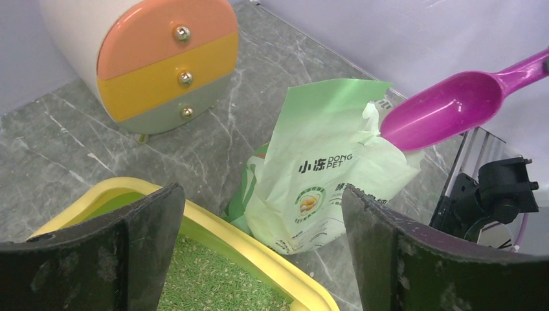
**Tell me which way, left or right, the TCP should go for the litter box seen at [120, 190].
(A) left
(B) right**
(A)

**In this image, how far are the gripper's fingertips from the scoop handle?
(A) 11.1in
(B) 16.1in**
(A)

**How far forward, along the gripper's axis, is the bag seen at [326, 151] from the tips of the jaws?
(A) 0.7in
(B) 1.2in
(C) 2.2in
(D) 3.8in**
(D)

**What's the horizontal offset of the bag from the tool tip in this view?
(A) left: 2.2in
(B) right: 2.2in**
(B)

